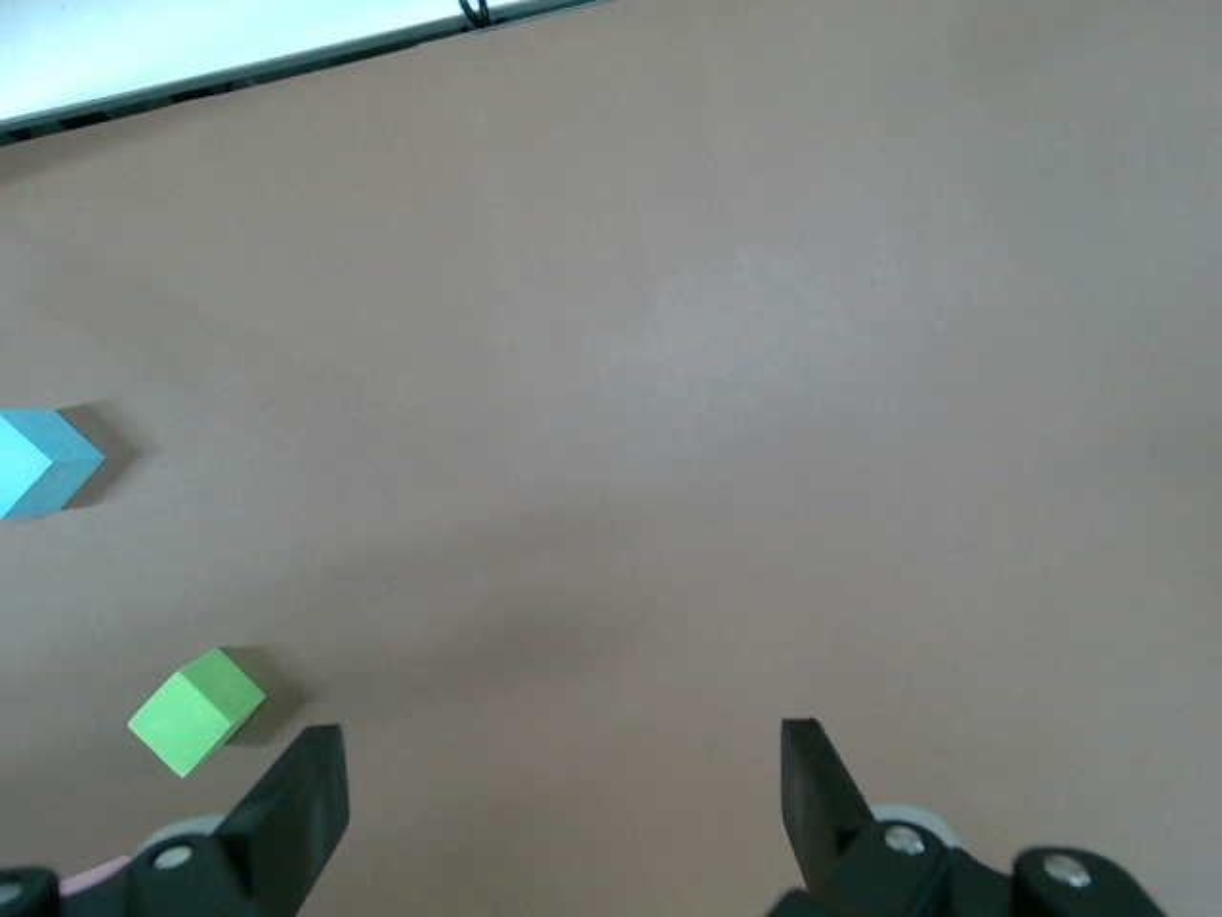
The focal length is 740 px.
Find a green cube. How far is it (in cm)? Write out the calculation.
Pixel: (193, 711)
Edges: (167, 680), (226, 740)
Size in pixels = sqrt((226 - 167)^2 + (740 - 680)^2) = 84 px
Physical size: about 6.5 cm
Distance from the camera = focal length * physical size / size in pixels = 740 * 6.5 / 84 = 57.3 cm
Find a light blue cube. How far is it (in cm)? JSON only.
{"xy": [41, 459], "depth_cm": 55.3}
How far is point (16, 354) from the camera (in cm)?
61.2
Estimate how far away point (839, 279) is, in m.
0.600
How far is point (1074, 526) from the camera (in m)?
0.606
